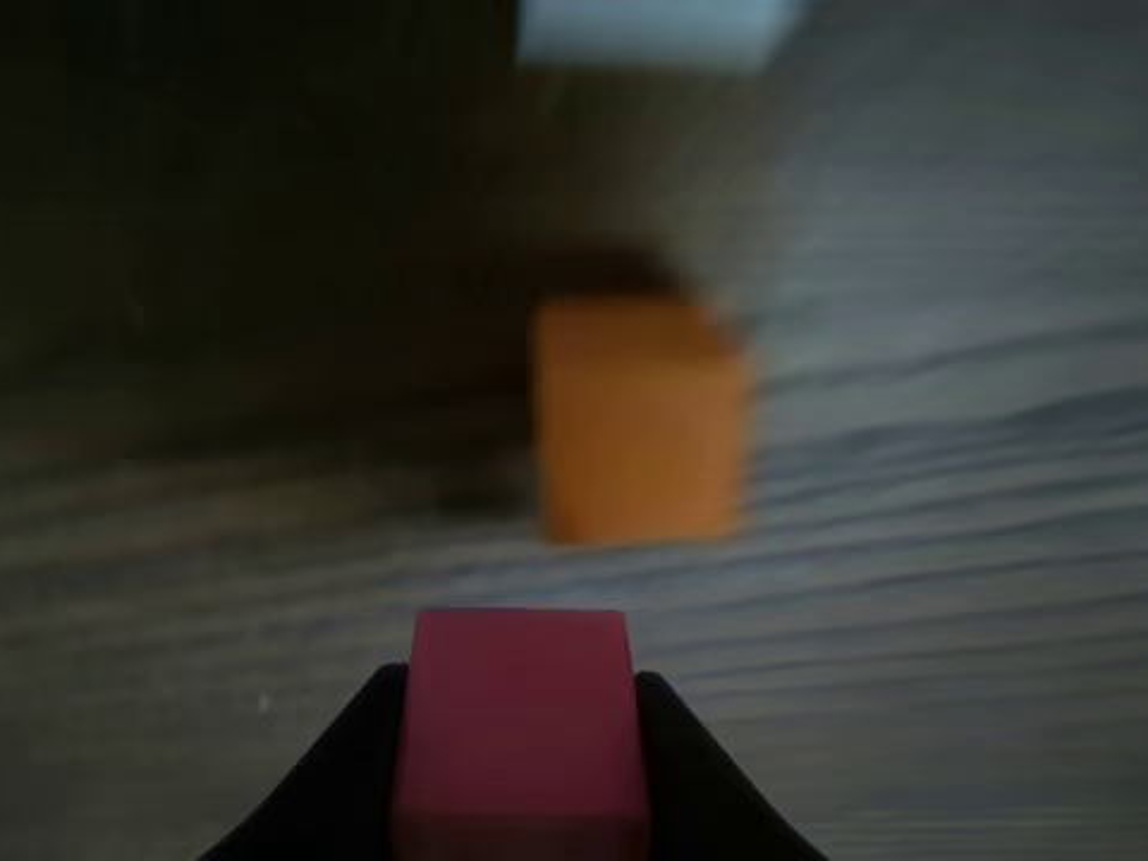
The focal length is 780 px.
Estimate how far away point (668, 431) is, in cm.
9.7
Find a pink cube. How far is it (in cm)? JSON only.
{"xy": [515, 713], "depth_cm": 8.3}
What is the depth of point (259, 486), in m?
0.133
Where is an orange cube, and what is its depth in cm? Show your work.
Location: (639, 419)
Opposite edges: (534, 419), (749, 419)
Apparent size = 749 − 534 = 215 px
Physical size ≈ 2.7 cm
Distance = focal length × physical size / apparent size = 780 × 2.7 / 215 = 9.8 cm
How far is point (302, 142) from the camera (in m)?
0.107
